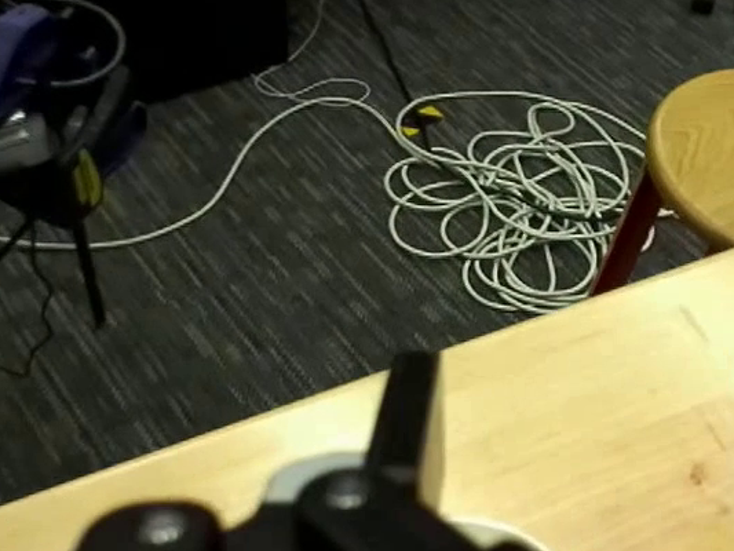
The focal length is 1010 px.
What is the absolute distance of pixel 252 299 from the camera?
2.05m

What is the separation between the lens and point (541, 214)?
88.88 inches

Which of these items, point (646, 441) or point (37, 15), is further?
point (37, 15)

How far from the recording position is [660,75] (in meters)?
2.72

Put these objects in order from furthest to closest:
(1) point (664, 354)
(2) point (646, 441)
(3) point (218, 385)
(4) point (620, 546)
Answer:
1. (3) point (218, 385)
2. (1) point (664, 354)
3. (2) point (646, 441)
4. (4) point (620, 546)

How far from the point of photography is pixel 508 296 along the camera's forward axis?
208.4 cm

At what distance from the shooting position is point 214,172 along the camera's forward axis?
90.95 inches

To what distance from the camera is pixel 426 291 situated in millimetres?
2073

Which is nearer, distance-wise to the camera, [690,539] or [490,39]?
[690,539]

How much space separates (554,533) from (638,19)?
2.73 metres

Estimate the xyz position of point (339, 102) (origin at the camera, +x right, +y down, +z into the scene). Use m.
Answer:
(-0.061, -0.419, 2.496)

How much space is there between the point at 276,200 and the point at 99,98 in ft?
4.66

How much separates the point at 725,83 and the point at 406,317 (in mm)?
909

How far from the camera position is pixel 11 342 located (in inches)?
76.47

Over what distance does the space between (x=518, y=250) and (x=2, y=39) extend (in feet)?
5.22

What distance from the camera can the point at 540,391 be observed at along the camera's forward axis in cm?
46.2

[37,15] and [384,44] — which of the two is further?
[384,44]

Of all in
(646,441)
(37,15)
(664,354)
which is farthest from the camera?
(37,15)

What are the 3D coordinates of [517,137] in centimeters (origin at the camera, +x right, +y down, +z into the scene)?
(37.2, -34.4, 248.2)

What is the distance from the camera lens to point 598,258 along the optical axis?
7.132 ft

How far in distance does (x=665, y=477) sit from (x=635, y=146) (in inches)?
84.90

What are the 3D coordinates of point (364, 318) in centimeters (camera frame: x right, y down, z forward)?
(-0.2, 8.5, 201.9)
